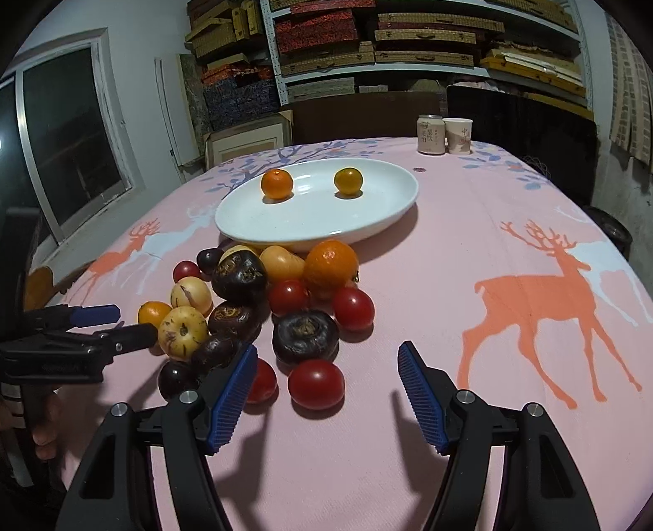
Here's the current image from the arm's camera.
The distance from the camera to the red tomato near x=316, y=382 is 12.5cm.
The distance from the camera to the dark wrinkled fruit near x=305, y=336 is 15.5cm.
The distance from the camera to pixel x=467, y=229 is 25.8cm.
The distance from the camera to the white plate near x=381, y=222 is 22.6cm.
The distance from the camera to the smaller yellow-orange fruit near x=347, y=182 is 33.3cm.
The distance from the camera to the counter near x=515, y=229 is 24.2cm.
